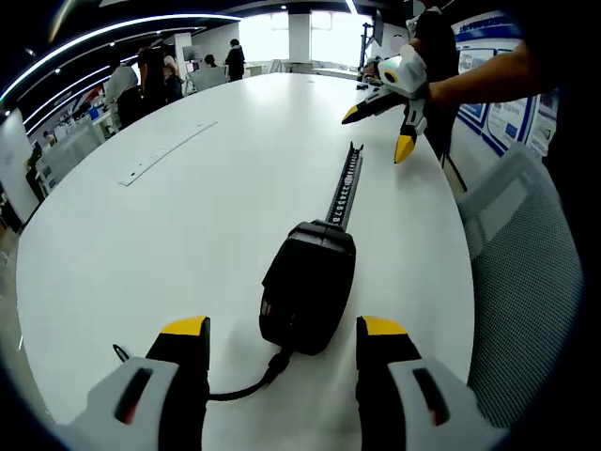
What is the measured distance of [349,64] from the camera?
140.52 inches

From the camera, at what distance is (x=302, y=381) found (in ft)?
0.380

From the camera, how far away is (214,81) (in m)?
1.179

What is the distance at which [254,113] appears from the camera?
48.5 cm

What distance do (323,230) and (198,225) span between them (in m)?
0.162

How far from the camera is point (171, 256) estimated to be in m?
0.181

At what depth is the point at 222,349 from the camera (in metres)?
0.128

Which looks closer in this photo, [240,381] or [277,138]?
[240,381]

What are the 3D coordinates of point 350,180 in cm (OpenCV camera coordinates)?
(7.9, -6.5, 25.5)

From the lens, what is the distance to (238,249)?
0.629 ft

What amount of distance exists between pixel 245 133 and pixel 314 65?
545.2 centimetres

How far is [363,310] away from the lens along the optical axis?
0.503 feet

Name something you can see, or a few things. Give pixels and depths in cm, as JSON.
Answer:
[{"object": "case", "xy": [310, 287], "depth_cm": 8.9}]

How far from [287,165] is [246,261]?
0.172m

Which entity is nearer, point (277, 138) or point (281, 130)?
point (277, 138)

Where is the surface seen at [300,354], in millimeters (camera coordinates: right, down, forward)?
(6, 96, 130)

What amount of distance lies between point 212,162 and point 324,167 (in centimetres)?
18.5

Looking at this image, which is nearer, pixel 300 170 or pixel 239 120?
pixel 300 170
